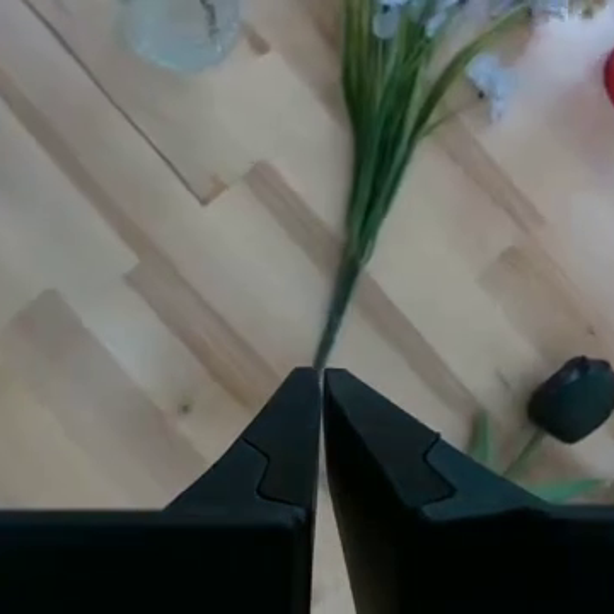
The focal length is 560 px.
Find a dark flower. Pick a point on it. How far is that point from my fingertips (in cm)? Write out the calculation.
Where the fingertips would meet: pixel (332, 397), depth: about 10.9 cm
Dark flower: pixel (575, 399), depth: about 28.1 cm
Forward = object depth - fingertip depth = 28.1 - 10.9 = 17.2 cm
Right of the fingertips: about 14.1 cm
Down from the fingertips: about 3.1 cm
Total distance = sqrt(forward^2 + right^2 + down^2) = sqrt(17.2^2 + 14.1^2 + 3.1^2) = 22.5 cm
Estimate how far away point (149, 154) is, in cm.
29.7
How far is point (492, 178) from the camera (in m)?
0.316
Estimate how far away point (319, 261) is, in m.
0.302
